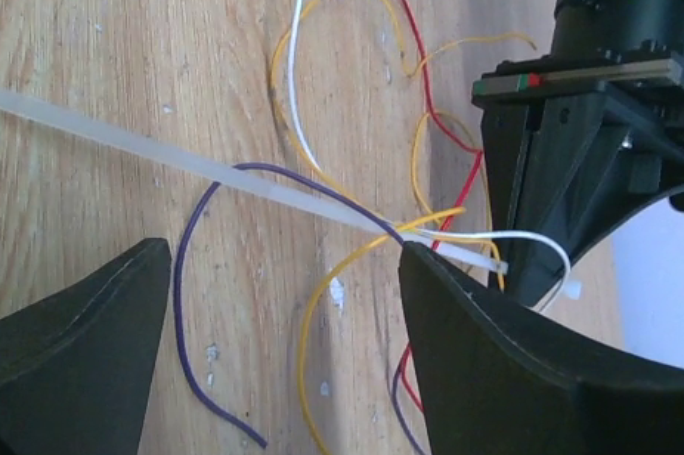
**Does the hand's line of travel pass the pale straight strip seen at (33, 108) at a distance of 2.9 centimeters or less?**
No.

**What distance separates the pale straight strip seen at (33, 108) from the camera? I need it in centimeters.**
13.5 centimeters.

